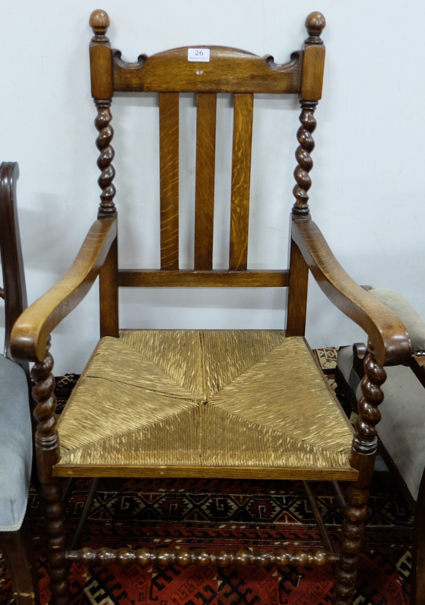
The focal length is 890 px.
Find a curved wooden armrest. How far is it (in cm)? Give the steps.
Location: (352, 297)
Endpoints: (293, 222), (406, 361)
Size in pixels = sqrt((406 - 293)**2 + (361 - 222)**2) = 179 px
Physical size ~ 32.6 cm
Distance = focal length * physical size / size in pixels = 890 * 32.6 / 179 = 162.1 cm
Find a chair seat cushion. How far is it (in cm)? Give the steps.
Location: (205, 408)
Endpoints: (66, 405), (340, 410)
Size in pixels = sqrt((340 - 66)**2 + (410 - 405)**2) = 274 px
Physical size ~ 53.4 cm
Distance = focal length * physical size / size in pixels = 890 * 53.4 / 274 = 173.5 cm
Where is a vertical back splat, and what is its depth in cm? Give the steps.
Location: (169, 178)
Endpoints: (168, 92), (170, 269)
Size in pixels = sqrt((170 - 168)**2 + (269 - 92)**2) = 177 px
Physical size ~ 38.6 cm
Distance = focal length * physical size / size in pixels = 890 * 38.6 / 177 = 194.1 cm
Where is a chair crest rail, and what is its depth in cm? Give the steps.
Location: (208, 72)
Endpoints: (113, 72), (300, 72)
Size in pixels = 300 - 113 = 187 px
Physical size ~ 39.5 cm
Distance = focal length * physical size / size in pixels = 890 * 39.5 / 187 = 188.0 cm
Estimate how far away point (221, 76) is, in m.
1.879
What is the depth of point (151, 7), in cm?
190.6
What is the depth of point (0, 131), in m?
2.009
